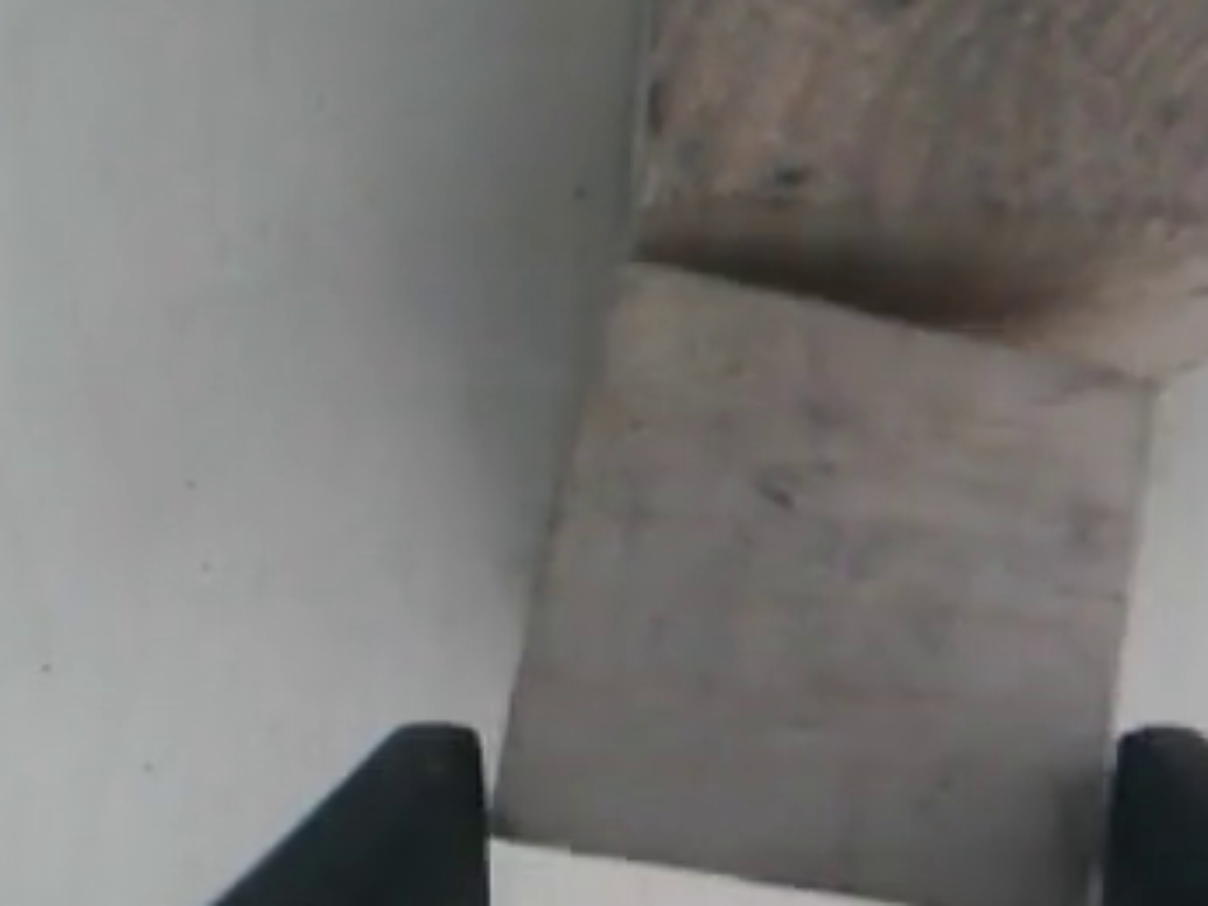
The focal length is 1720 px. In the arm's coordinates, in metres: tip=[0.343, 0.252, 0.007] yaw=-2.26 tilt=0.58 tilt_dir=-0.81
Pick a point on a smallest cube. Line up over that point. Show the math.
Smallest cube: pixel (831, 655)
Where the gripper would land: (782, 831)
Offset right in the picture ≈ 0.002 m
Offset up in the picture ≈ 0.012 m
Picture right, in the arm's axes = (cos(yaw), sin(yaw)) = (cos(-2.26), sin(-2.26)) = (-0.636, -0.772)
Picture up, in the arm's axes = (-sin(yaw), cos(yaw)) = (0.772, -0.636)
Move = offset right × picture right + offset up × picture up = 0.002 × (-0.636, -0.772) + 0.012 × (0.772, -0.636) = (0.008, -0.009) m
Goal = tip + move = (0.343, 0.252) + (0.008, -0.009) = (0.351, 0.243) m
Distance to move = √(0.008² + (-0.009)²) = 0.012 m
Lined up already (within 0.02 m)? 0.012 < 0.02, so yes
